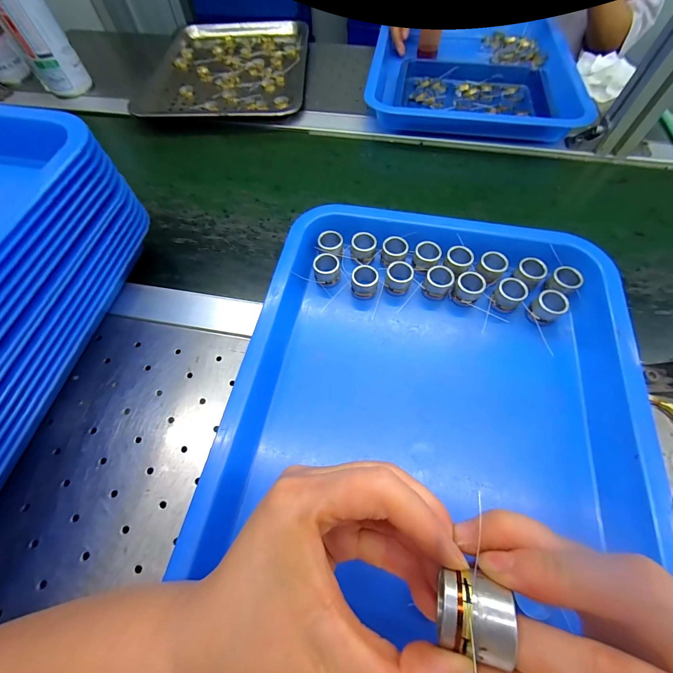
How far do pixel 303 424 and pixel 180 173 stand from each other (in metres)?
0.376

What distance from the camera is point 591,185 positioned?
397 millimetres

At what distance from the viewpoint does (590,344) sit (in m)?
0.267

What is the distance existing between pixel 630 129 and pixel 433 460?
472 millimetres

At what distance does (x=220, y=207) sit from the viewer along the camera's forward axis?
0.379 meters

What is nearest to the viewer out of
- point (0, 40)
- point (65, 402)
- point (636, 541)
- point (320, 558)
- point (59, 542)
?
point (320, 558)

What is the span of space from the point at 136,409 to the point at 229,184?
295mm

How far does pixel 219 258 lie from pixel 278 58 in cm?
43.8

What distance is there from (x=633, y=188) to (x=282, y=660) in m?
0.561

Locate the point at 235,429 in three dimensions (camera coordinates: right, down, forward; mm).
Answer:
(-72, 66, 222)

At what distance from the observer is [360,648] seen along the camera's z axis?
0.343 feet

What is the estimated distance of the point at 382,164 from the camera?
41.5cm

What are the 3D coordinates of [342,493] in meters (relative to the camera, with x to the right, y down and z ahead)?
(0.002, 0.061, 0.120)

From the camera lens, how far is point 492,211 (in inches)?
14.80

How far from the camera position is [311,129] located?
0.456 metres

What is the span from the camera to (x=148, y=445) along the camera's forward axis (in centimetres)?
25.0

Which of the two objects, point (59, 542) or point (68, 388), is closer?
point (59, 542)

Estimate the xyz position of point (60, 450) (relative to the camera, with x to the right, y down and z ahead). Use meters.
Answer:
(-0.219, 0.090, 0.248)

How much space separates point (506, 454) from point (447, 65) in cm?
57.4

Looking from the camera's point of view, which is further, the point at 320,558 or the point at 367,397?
the point at 367,397

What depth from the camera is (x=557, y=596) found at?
0.330ft

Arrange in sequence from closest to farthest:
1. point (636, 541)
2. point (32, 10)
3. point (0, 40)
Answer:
point (636, 541)
point (32, 10)
point (0, 40)

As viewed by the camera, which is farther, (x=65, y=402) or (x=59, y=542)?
(x=65, y=402)
